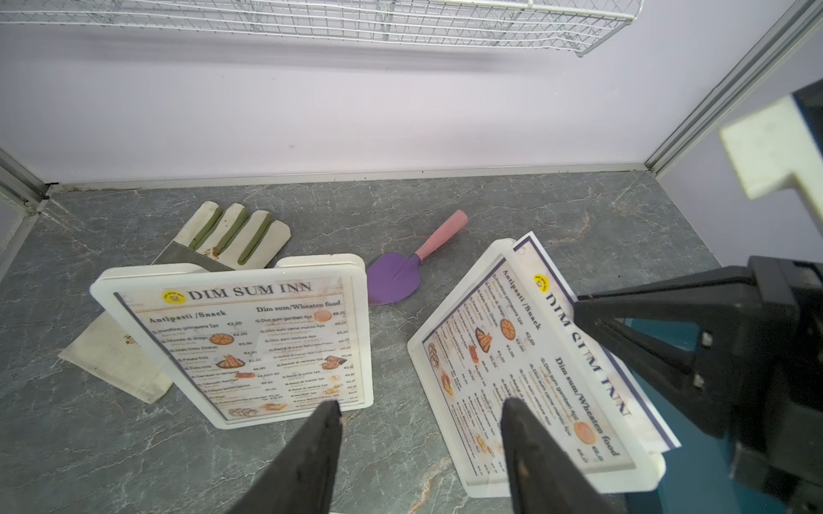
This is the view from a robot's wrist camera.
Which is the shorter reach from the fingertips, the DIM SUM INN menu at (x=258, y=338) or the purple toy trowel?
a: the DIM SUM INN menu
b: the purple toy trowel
a: the DIM SUM INN menu

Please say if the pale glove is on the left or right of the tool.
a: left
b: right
a: left

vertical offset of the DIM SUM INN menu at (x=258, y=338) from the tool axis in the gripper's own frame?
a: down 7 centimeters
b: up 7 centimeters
a: down 7 centimeters

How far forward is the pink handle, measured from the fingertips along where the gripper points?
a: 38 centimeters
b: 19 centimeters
a: 38 centimeters

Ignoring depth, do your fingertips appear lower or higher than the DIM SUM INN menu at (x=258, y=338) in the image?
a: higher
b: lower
b: lower

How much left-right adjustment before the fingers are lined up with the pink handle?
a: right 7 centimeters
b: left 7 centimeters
a: right 7 centimeters

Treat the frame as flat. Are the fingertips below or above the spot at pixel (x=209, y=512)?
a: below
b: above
b: above

